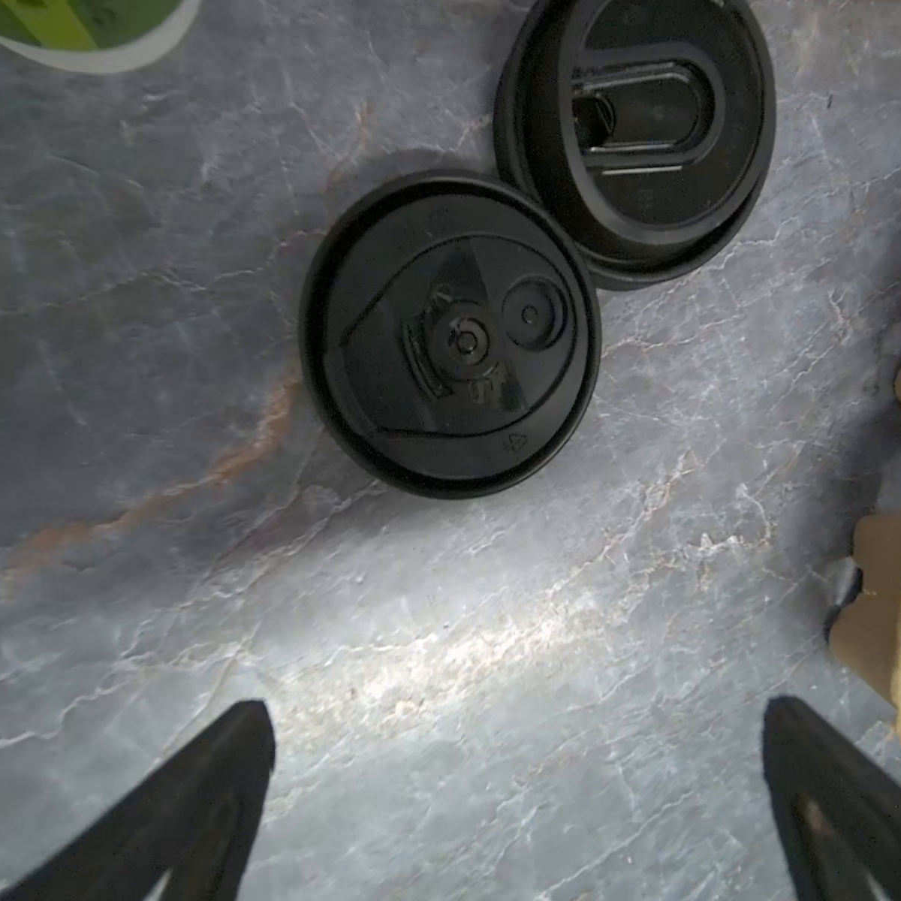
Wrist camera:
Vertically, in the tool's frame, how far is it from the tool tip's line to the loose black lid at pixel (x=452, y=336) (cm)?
5.1 cm up
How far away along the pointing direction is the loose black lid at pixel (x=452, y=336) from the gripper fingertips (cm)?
7.2 cm
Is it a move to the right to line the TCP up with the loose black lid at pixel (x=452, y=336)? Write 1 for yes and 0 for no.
0
